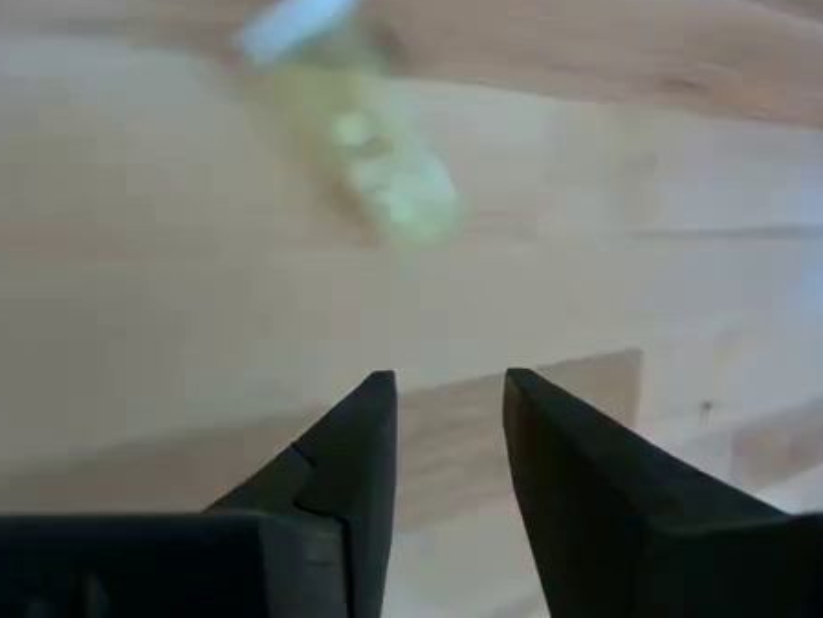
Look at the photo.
Operator: Say the robot moves its gripper 110 millimetres forward in the direction it's pointing. Would the fingertips end up past where they'd be level with the pale yellow-green medicine bottle?
[A] Yes
[B] No
Robot: A
Operator: What is the camera-frame offset (left/right, up/down, forward/back) of the white cap near (314,6) relative to the pale yellow-green medicine bottle near (307,46)? Roughly is fine.
Robot: 2 millimetres to the right; 10 millimetres up; 0 millimetres back.
